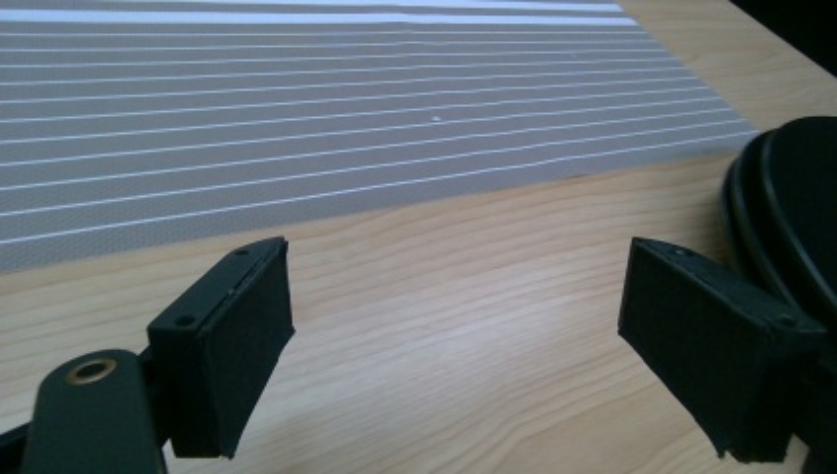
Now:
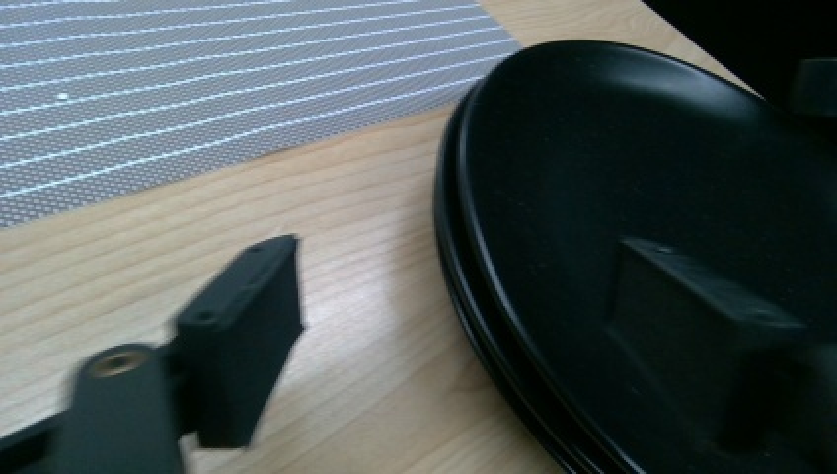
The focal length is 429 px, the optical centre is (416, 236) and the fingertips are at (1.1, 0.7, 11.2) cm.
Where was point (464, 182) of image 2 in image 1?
[778, 213]
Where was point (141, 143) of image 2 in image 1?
[487, 157]
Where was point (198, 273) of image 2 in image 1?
[541, 254]
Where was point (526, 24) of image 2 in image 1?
[739, 97]
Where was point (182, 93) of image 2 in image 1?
[506, 126]
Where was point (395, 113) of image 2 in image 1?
[652, 159]
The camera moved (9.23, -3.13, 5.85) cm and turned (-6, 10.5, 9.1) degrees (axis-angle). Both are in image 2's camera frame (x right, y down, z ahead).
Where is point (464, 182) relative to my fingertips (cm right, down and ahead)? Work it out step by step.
Same point in image 1: (778, 213)
Lens distortion: small
With the camera's turn undone = (778, 213) rotated by (6, -10.5, -9.1) degrees = (655, 128)
Parallax in x = 655 - 464 = 191 px
Pixels from centre = 655 - 416 = 239 px
Depth = (focal length * move right - pixels from centre * move ahead) / parallax = (429 * 9.23 - 239 * 5.85) / 191 = (3959.67 - 1398.15) / 191 = 2561.52 / 191 = 13.4 cm
Right of the camera = (x - centre x) * depth / focal length = (464 - 416) * 13.4 / 429 = 1.5 cm
Down from the camera = (y - centre y) * depth / focal length = (182 - 236) * 13.4 / 429 = -1.7 cm
Offset = (right, down, depth) - fingertips = (1.5, -1.7, 13.4) - (1.1, 0.7, 11.2) = (0.4, -2.4, 2.2) cm
Would the fingertips close on that exact spot? no
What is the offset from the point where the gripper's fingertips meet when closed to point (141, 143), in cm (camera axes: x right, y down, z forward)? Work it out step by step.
Same point in image 1: (487, 157)
Lens distortion: small
With the camera's turn undone = (487, 157) rotated by (6, -10.5, -9.1) degrees = (392, 106)
Parallax in x = 392 - 141 = 251 px
Pixels from centre = 392 - 416 = -24 px
Depth = (focal length * move right - pixels from centre * move ahead) / parallax = (429 * 9.23 - (-24) * 5.85) / 251 = (3959.67 - (-140.4)) / 251 = 4100.07 / 251 = 16.3 cm
Right of the camera ~ -10.6 cm
Down from the camera ~ -3.6 cm
Offset = (right, down, depth) - fingertips = (-10.6, -3.6, 16.3) - (1.1, 0.7, 11.2) = (-11.7, -4.3, 5.1) cm
Would the fingertips close on that exact spot? no
